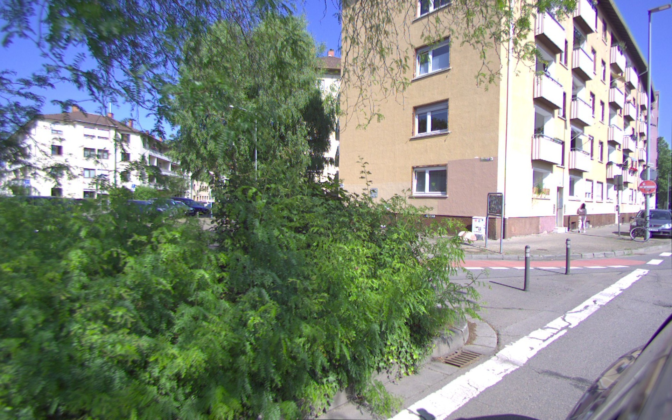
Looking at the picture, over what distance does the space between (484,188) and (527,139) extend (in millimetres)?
3623

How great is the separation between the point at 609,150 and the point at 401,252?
24312mm

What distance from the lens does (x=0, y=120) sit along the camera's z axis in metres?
10.3

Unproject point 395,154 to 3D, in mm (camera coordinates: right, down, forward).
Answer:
(3277, -2525, 17780)

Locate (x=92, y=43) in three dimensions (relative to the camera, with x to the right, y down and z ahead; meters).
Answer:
(-1.03, -0.67, 1.50)

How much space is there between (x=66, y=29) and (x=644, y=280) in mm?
9904

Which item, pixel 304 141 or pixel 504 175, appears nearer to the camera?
pixel 504 175

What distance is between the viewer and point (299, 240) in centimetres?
377

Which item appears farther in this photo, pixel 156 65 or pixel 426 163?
pixel 426 163

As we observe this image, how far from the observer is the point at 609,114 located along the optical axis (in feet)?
84.2

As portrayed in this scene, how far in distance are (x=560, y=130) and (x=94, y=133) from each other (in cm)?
5790

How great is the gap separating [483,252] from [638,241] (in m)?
9.07

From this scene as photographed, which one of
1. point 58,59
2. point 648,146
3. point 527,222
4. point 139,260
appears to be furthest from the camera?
point 648,146

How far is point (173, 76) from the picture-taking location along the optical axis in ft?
5.70

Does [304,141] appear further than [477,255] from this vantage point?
Yes

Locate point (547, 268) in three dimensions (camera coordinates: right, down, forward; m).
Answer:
(5.46, 1.51, 8.77)

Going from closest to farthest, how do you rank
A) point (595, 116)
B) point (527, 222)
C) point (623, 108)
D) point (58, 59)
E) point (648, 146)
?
point (58, 59) → point (527, 222) → point (595, 116) → point (623, 108) → point (648, 146)

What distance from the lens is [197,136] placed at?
25056mm

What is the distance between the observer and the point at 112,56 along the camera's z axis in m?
1.58

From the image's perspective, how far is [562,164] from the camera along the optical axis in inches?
754

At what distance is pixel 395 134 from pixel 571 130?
10.6m

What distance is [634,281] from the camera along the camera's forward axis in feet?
23.6

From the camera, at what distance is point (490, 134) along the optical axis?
14101 mm
